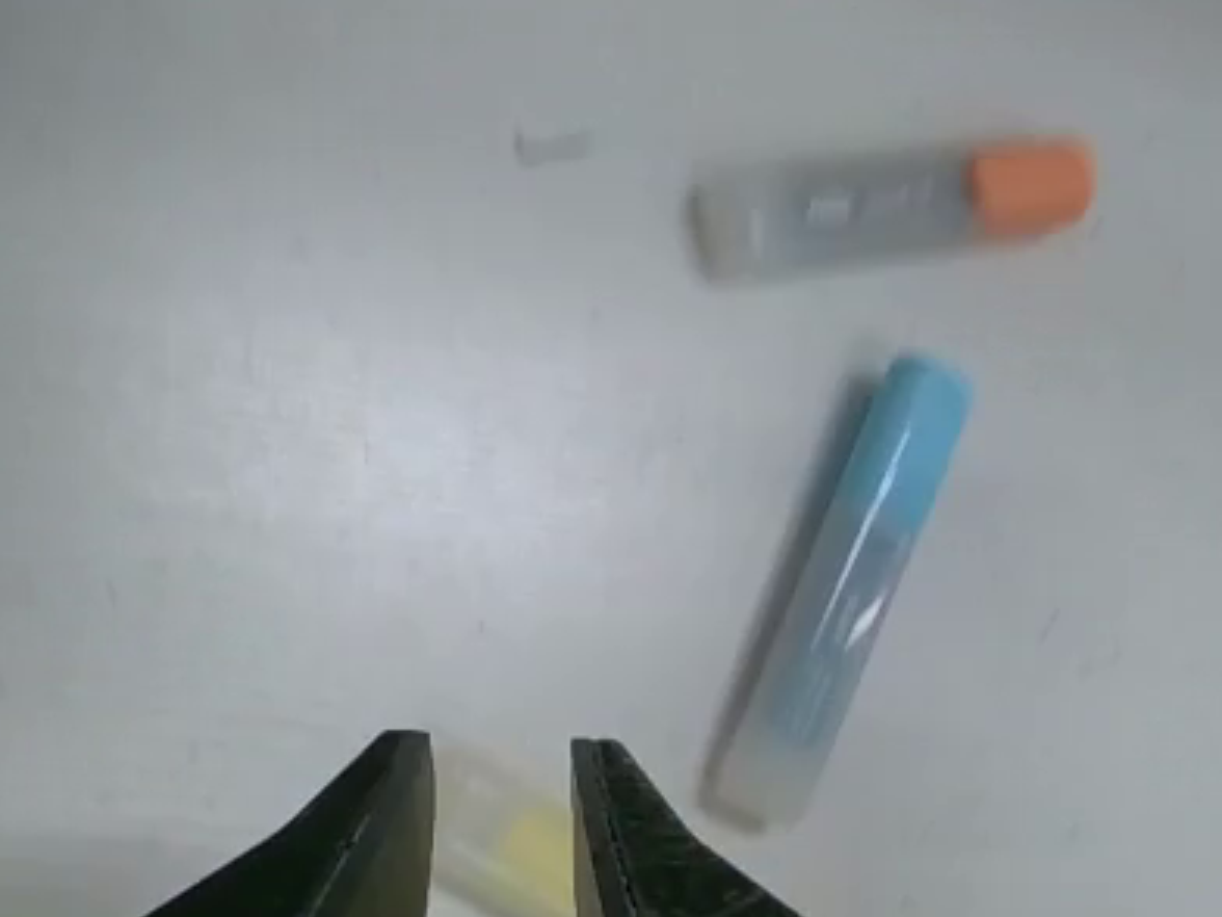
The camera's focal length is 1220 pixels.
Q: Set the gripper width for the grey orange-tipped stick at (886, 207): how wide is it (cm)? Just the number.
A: 2.6
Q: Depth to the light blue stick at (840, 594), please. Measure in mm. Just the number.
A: 284
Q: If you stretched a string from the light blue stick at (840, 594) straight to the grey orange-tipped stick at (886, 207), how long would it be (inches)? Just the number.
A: 3.8
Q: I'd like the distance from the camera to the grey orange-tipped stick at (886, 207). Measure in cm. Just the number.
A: 29.6
